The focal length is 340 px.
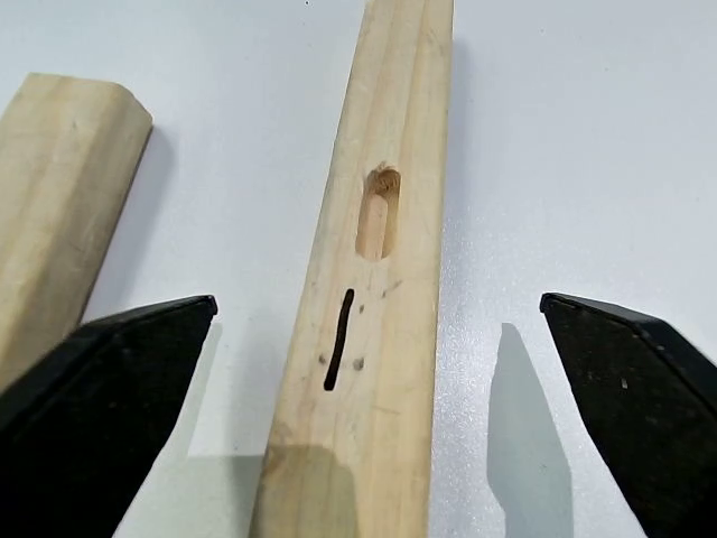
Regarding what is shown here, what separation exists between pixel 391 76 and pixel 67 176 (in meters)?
0.110

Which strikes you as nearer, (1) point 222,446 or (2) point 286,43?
(1) point 222,446

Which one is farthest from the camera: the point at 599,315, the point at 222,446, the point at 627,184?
the point at 627,184

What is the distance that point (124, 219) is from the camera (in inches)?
5.10

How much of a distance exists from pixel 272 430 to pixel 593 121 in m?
0.171

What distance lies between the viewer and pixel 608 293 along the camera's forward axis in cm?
11.8

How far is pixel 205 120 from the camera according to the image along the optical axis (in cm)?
14.7

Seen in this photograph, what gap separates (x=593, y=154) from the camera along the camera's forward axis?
0.458ft

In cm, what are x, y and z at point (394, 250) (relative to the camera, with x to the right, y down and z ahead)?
(0.6, -0.9, 9.1)

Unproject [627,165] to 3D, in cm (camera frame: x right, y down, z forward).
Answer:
(10.4, -4.9, 13.8)

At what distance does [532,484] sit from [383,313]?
6.7 cm

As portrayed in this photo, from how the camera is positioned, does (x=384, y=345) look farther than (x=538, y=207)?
No

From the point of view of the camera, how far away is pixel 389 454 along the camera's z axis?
0.071m

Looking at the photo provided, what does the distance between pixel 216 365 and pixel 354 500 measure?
6.4 cm

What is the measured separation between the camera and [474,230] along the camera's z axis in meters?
0.127

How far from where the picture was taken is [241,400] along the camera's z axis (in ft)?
0.346

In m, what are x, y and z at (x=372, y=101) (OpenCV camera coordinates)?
(0.000, -0.060, 0.110)

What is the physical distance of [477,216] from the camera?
129 millimetres

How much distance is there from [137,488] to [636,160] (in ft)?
0.632

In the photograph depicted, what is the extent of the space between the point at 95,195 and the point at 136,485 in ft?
0.323

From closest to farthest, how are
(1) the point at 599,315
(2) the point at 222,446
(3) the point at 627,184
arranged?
(1) the point at 599,315 < (2) the point at 222,446 < (3) the point at 627,184

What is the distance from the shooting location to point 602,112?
5.80 inches
